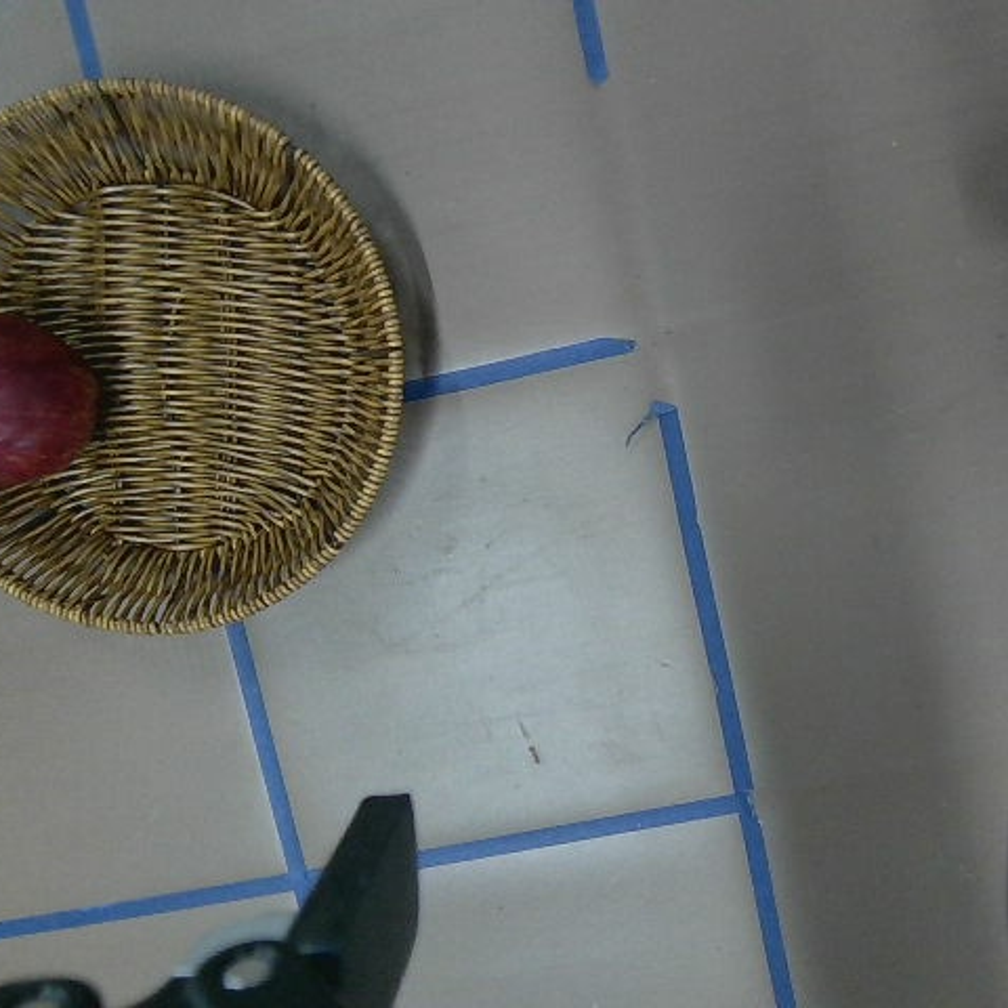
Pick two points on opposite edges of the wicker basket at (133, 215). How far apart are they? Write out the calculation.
Physical span ≈ 24.0 cm
Edge pixels: (169, 87), (169, 633)
Span in the image = 633 - 87 = 546 px
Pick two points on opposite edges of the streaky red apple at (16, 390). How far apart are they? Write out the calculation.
Physical span ≈ 7.4 cm
Edge pixels: (16, 316), (16, 484)
Span in the image = 484 - 316 = 168 px
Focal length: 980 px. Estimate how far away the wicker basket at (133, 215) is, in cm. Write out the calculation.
Depth = focal length * physical span / span in the image = 980 * 24.0 / 546 = 43.1 cm
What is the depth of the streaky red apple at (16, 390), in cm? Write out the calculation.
Depth = focal length * physical span / span in the image = 980 * 7.4 / 168 = 43.2 cm
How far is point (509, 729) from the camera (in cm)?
48.8
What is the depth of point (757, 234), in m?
0.452
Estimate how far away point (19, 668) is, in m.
0.497
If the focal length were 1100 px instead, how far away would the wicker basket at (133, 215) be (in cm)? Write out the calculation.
Depth = focal length * physical span / span in the image = 1100 * 24.0 / 546 = 48.4 cm
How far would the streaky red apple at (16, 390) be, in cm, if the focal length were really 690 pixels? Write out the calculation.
Depth = focal length * physical span / span in the image = 690 * 7.4 / 168 = 30.4 cm
